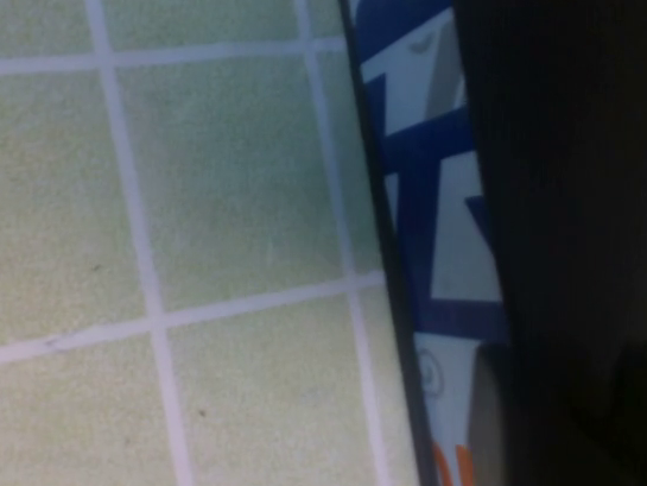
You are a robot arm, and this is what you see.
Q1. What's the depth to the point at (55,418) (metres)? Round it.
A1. 0.12 meters

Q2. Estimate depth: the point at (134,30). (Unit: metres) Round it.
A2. 0.13 meters

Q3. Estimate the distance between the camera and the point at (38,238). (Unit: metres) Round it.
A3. 0.12 meters

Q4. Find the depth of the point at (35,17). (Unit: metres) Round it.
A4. 0.13 meters

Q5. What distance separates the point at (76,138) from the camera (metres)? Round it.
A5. 0.13 meters

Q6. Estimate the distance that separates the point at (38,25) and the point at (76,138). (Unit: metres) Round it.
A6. 0.02 meters

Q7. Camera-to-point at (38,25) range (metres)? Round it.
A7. 0.13 meters

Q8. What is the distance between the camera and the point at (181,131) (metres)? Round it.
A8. 0.13 meters

